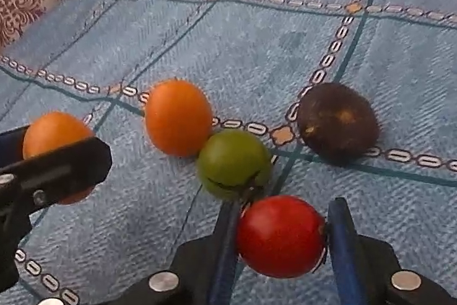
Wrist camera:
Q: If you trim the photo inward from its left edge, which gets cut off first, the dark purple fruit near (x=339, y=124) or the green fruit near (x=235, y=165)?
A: The green fruit.
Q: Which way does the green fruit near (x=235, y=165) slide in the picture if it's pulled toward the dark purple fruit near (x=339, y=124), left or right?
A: Right.
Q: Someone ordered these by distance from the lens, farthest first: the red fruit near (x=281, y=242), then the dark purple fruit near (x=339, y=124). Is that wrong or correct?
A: Wrong.
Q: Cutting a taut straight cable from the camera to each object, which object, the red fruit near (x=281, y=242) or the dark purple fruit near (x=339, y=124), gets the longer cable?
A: The dark purple fruit.
